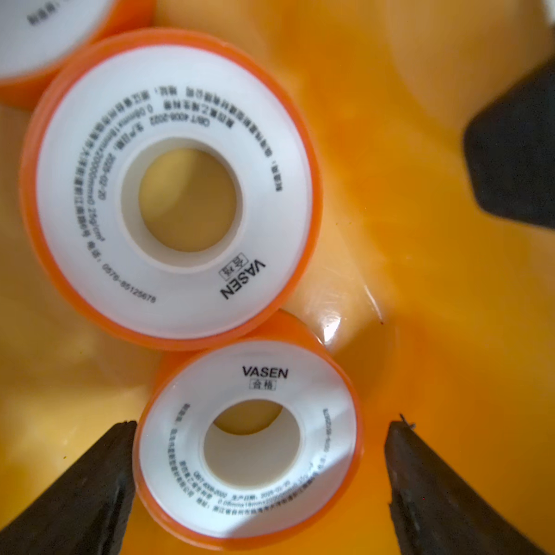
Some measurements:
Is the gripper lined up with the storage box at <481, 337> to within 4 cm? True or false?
False
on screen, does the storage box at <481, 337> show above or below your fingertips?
Above
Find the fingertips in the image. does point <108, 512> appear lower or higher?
Lower
